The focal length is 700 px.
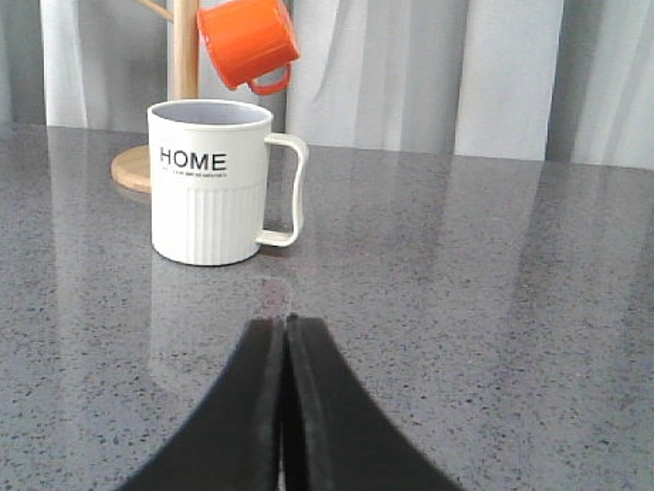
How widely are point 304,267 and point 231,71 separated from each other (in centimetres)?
19.6

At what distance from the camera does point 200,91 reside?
2.440 ft

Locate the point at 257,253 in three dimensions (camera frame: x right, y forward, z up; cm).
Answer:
(-4.9, 48.6, -0.5)

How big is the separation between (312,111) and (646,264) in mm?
361

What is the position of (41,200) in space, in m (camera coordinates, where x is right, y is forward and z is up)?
(-0.227, 0.545, 0.035)

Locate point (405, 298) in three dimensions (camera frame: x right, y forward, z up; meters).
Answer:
(0.048, 0.443, -0.033)

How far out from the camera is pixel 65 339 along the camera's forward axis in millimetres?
370

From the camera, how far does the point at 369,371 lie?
0.365 metres

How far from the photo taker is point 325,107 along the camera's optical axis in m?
0.738

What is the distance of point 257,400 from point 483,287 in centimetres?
39.5

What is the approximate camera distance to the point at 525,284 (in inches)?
18.79

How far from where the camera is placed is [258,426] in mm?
83

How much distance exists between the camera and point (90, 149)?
26.81 inches

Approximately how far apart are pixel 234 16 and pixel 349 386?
1.695ft

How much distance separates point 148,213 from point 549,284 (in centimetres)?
29.7

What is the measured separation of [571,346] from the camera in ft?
1.336

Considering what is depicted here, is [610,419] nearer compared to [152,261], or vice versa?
[610,419]

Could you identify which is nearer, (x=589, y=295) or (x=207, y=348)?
(x=207, y=348)

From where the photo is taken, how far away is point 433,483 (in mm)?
70

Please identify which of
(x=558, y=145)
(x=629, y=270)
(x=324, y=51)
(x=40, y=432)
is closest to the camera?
(x=40, y=432)

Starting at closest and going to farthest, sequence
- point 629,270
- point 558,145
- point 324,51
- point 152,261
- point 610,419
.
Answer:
point 610,419 < point 152,261 < point 629,270 < point 324,51 < point 558,145

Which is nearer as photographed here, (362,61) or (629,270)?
(629,270)

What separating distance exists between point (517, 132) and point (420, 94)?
0.108 metres
